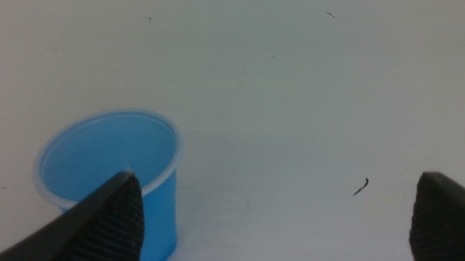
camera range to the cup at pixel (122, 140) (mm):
260
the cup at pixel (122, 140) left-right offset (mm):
left: 83
